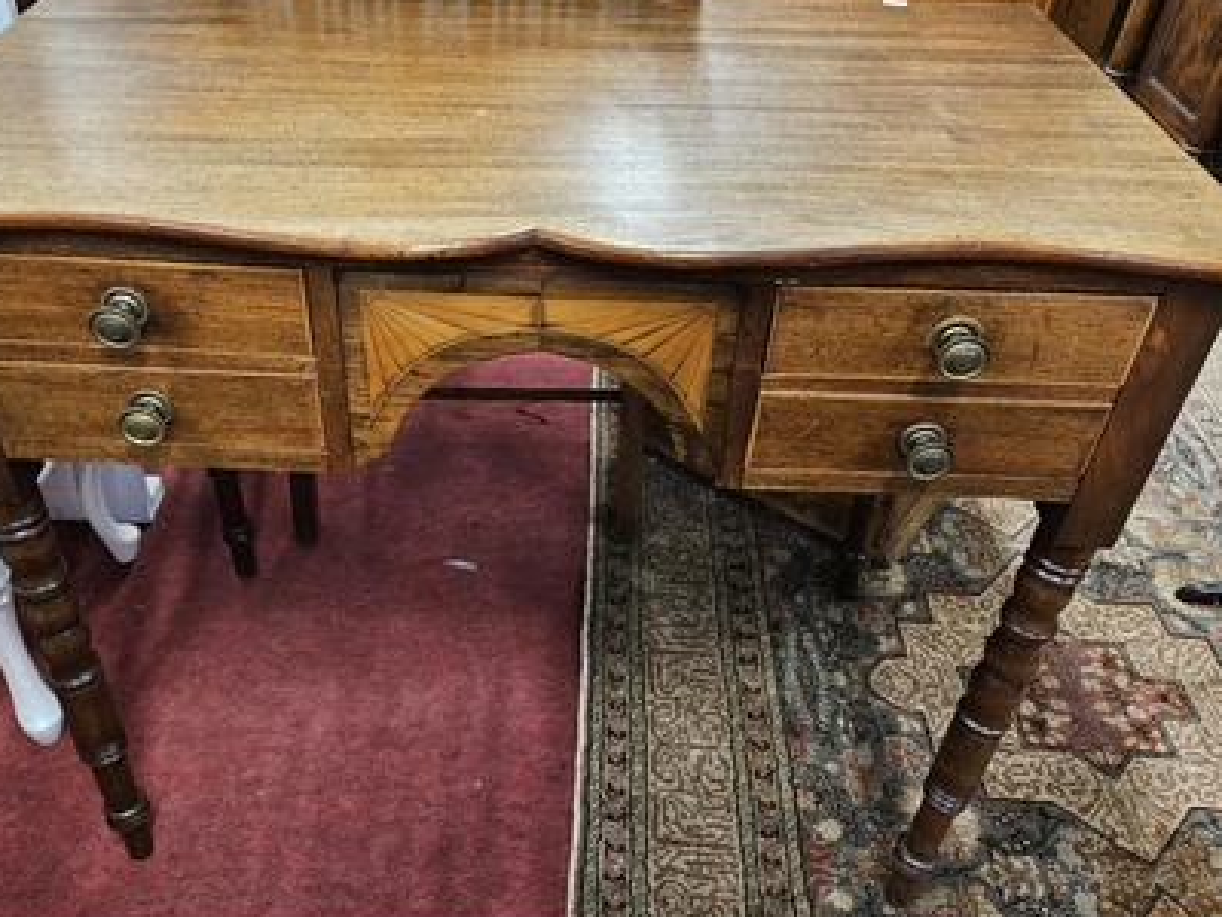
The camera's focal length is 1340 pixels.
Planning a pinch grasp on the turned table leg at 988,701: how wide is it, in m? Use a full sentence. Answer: The turned table leg at 988,701 has a width of 0.045 m.
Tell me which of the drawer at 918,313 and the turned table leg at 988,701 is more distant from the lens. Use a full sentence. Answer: When the drawer at 918,313 and the turned table leg at 988,701 are compared by camera distance, the farther is the turned table leg.
